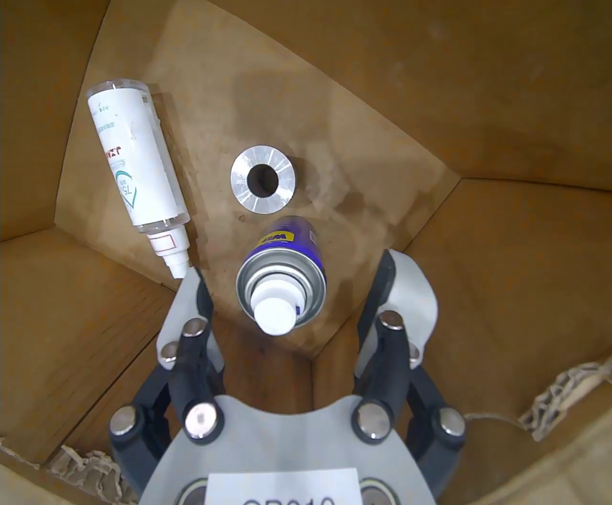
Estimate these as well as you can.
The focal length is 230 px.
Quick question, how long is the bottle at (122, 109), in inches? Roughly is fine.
6

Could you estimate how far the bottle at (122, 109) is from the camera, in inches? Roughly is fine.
5

